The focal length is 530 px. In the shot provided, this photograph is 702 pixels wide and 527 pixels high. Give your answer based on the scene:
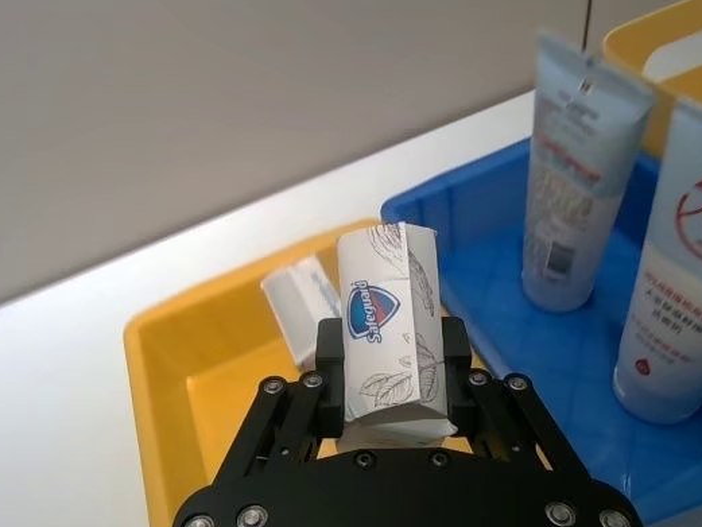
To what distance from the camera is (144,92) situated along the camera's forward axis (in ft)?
1.30

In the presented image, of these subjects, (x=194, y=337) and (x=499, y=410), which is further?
(x=194, y=337)

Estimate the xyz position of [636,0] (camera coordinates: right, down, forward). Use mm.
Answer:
(317, -292, 580)

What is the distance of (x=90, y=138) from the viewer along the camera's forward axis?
0.40 m

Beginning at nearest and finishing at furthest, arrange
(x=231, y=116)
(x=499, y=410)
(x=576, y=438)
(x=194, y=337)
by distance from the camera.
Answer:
(x=499, y=410)
(x=576, y=438)
(x=194, y=337)
(x=231, y=116)

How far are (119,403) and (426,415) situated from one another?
0.980 feet

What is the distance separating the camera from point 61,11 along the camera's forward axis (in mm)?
340

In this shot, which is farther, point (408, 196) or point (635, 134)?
point (408, 196)

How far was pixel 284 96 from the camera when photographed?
45.5 centimetres

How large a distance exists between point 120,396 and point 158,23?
0.26 meters

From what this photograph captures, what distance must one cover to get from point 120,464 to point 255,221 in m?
0.23

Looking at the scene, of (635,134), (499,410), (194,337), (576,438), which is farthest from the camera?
(194,337)

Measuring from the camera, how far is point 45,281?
1.488ft

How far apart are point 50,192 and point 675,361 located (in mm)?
432

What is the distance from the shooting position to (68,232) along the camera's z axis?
1.435 feet

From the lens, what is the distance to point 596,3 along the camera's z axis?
554 mm

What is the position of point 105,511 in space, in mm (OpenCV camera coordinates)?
(-152, 154, 327)

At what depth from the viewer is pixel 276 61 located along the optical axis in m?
0.43

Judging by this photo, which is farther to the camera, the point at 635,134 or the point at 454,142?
the point at 454,142

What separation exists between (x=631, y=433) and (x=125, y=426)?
12.83 inches

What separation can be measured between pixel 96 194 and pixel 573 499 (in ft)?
1.37

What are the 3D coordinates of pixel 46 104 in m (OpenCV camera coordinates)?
(-0.208, -0.108, 0.370)

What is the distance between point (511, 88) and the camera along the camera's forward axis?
576mm
